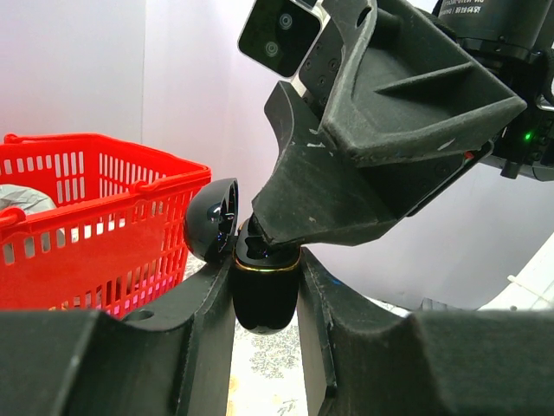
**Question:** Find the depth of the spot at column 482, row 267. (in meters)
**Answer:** Approx. 0.652 m.

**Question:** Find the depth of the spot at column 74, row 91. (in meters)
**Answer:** Approx. 0.674 m.

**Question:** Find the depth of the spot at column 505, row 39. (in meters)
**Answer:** Approx. 0.180 m.

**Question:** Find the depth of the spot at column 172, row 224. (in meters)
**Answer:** Approx. 0.517 m.

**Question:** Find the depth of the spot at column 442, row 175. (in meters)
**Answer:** Approx. 0.139 m.

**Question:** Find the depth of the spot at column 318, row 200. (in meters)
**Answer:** Approx. 0.127 m.

